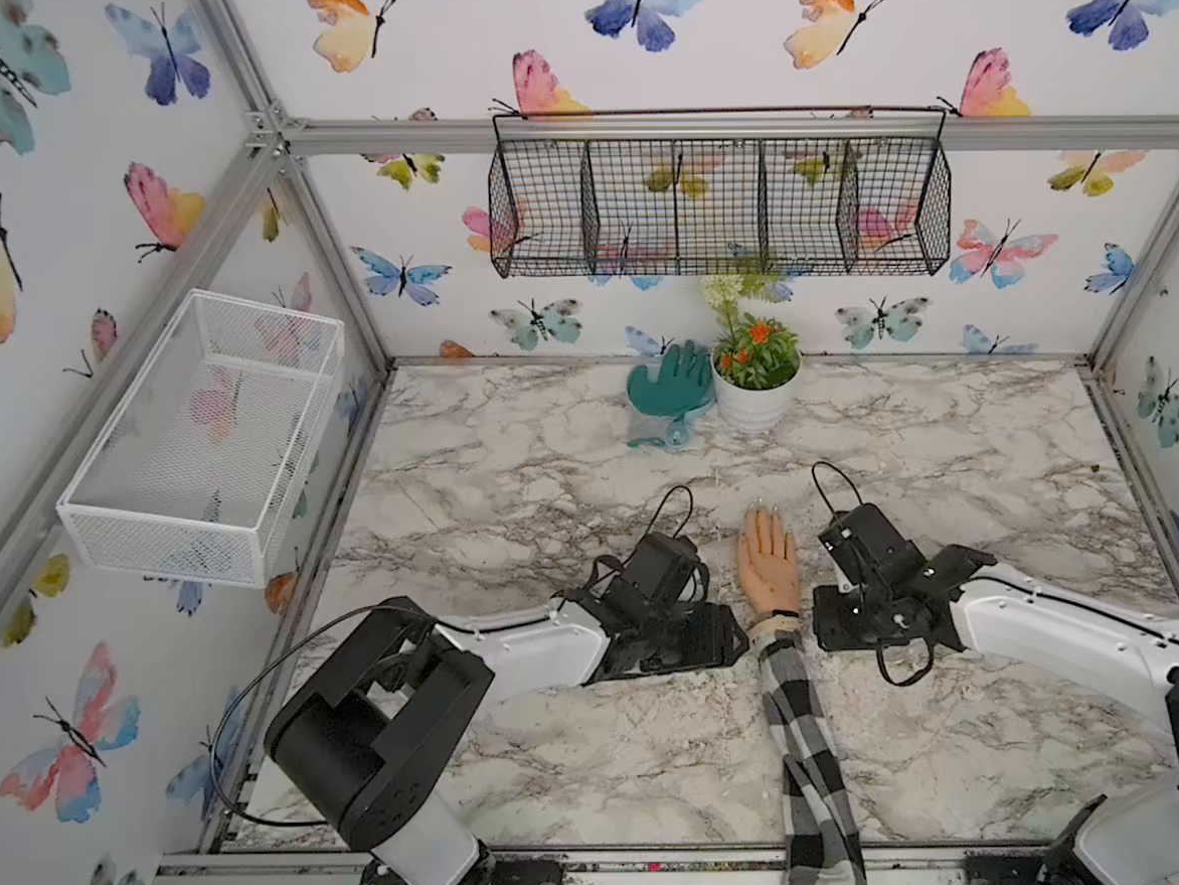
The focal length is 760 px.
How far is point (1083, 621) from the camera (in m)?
0.535
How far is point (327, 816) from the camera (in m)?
0.450
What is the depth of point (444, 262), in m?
1.133
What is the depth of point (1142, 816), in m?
0.563
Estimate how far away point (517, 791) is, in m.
0.826
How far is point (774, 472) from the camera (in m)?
1.091
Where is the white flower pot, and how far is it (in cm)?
(748, 411), 109.8 cm
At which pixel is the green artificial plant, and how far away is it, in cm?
(758, 353), 100.1 cm
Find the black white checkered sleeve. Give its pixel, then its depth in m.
(824, 882), 0.710 m
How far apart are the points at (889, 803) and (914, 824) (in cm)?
3.1
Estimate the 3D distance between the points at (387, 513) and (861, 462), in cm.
67.8
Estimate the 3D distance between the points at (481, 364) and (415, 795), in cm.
86.3
